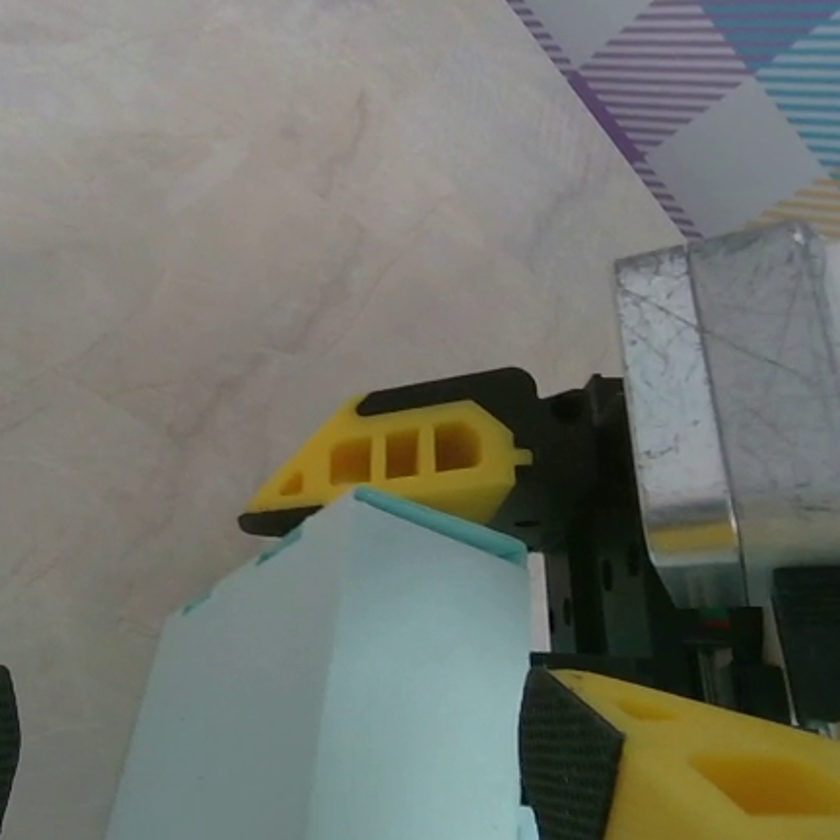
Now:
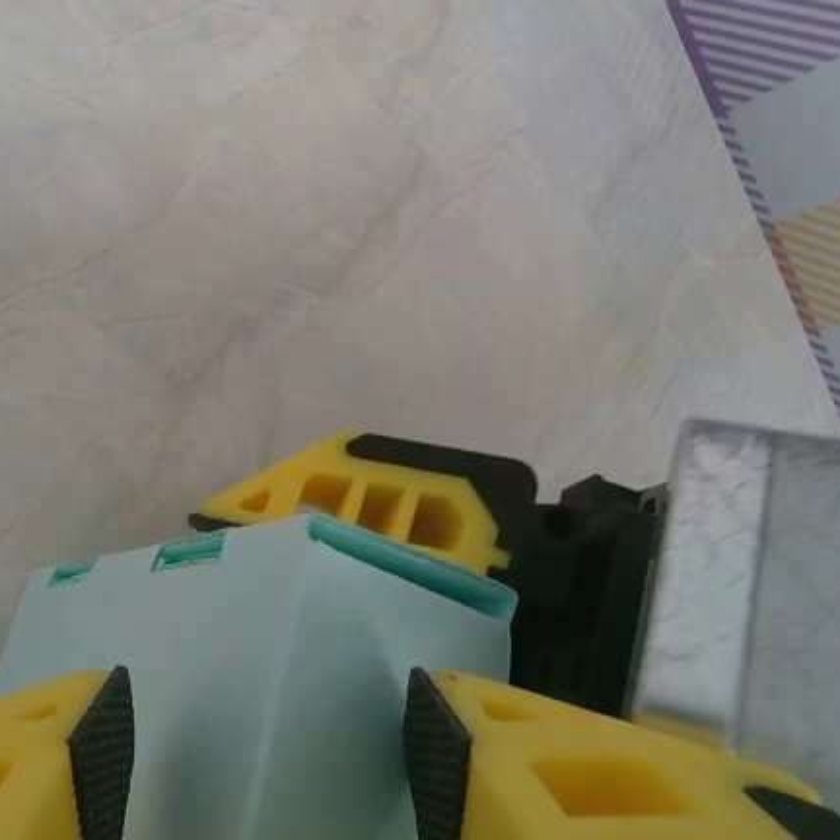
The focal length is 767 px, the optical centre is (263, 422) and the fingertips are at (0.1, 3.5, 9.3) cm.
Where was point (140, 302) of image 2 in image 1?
[138, 375]
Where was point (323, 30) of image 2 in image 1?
[260, 143]
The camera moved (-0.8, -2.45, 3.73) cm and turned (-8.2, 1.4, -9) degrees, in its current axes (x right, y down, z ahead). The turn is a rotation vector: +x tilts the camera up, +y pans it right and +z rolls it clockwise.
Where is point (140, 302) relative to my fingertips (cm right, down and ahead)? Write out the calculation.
Same point in image 1: (138, 375)
Lens distortion: small
Corrected for the turn = (138, 375) rotated by (8.2, -1.4, 9) degrees = (134, 242)
Parallax in y = 242 - 302 = -60 px
Pixels from centre = 242 - 422 = -180 px
Depth = (focal length * move down - pixels from centre * move ahead) / parallax = (767 * (-2.45) - (-180) * 3.73) / (-60) = (-1879.15 - (-671.4)) / (-60) = -1207.75 / (-60) = 20.1 cm
Right of the camera = (x - centre x) * depth / focal length = (140 - 263) * 20.1 / 767 = -3.2 cm
Down from the camera = (y - centre y) * depth / focal length = (302 - 422) * 20.1 / 767 = -3.1 cm
Offset = (right, down, depth) - fingertips = (-3.2, -3.1, 20.1) - (0.1, 3.5, 9.3) = (-3.3, -6.6, 10.8) cm
Would closing now pinch that exact spot? no
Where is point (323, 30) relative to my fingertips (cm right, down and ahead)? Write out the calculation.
Same point in image 1: (260, 143)
Lens distortion: small
Corrected for the turn = (260, 143) rotated by (8.2, -1.4, 9) degrees = (296, 13)
Parallax in x = 296 - 323 = -27 px
Pixels from centre = 296 - 263 = 33 px
Depth = (focal length * move right - pixels from centre * move ahead) / parallax = (767 * (-0.8) - 33 * 3.73) / (-27) = (-613.6 - 123.09) / (-27) = -736.69 / (-27) = 27.3 cm
Right of the camera: about 2.2 cm
Down from the camera: about -14.1 cm
Offset = (right, down, depth) - fingertips = (2.2, -14.1, 27.3) - (0.1, 3.5, 9.3) = (2.1, -17.6, 18.0) cm
Would closing now pinch that exact spot? no
